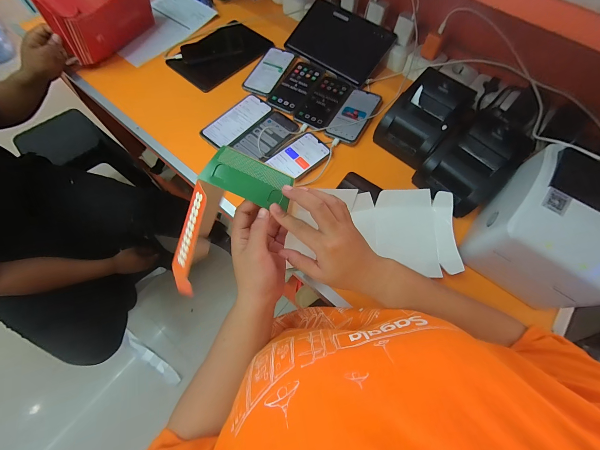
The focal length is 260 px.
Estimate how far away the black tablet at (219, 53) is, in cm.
69.8
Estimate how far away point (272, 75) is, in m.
0.669
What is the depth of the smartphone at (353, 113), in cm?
60.8
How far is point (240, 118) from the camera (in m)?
0.598
